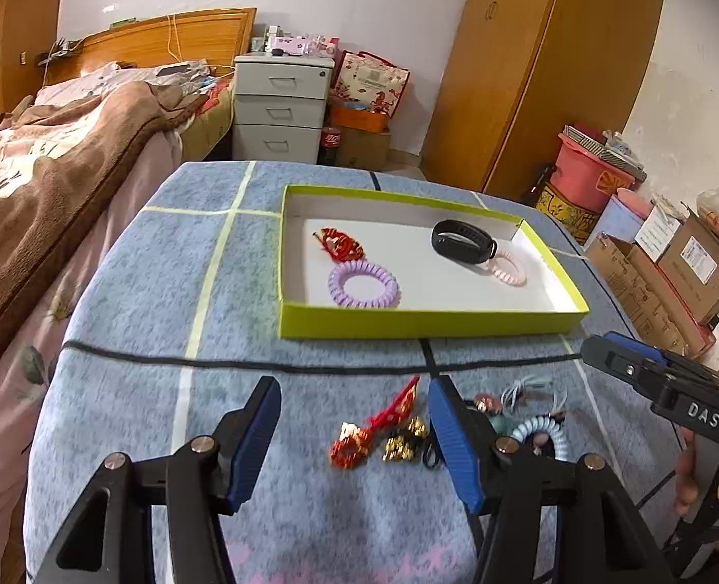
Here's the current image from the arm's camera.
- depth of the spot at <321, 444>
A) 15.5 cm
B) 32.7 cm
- A) 15.5 cm
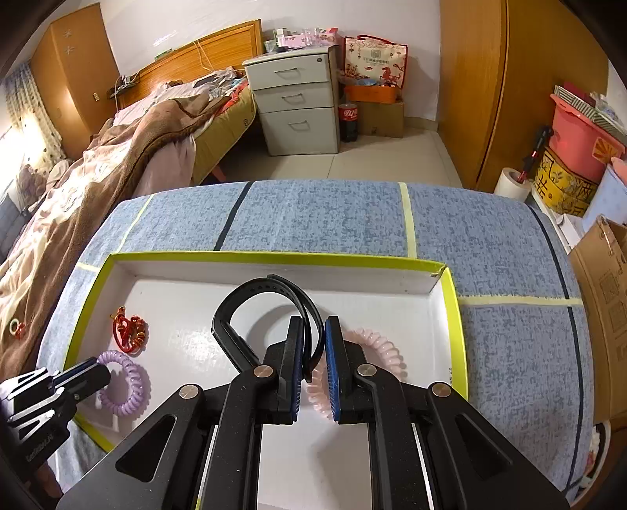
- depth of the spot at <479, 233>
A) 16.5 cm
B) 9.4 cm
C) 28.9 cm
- A) 16.5 cm
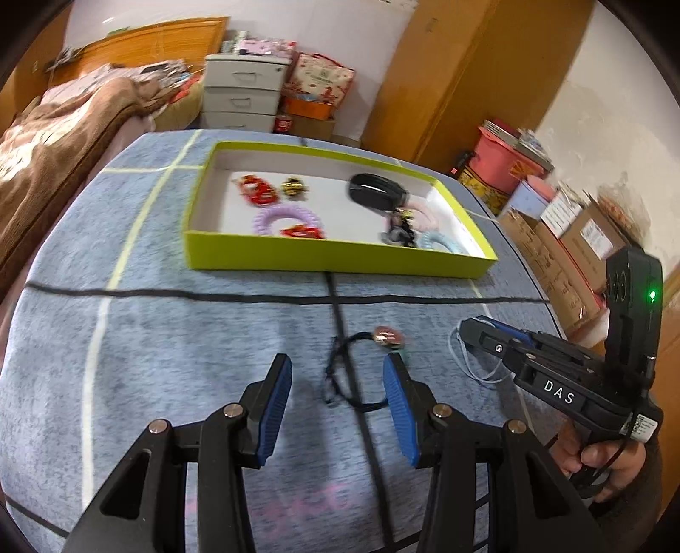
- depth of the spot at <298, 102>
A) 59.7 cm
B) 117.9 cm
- B) 117.9 cm
